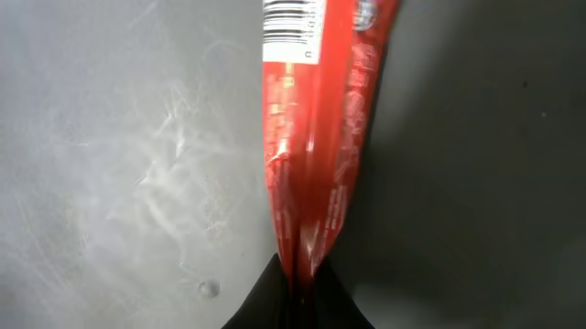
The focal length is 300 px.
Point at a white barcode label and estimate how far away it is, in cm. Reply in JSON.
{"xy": [294, 17], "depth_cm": 7.2}
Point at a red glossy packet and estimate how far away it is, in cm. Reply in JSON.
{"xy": [326, 35], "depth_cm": 7.2}
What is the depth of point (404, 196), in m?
0.091
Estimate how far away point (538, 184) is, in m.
0.089
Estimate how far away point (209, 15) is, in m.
0.078
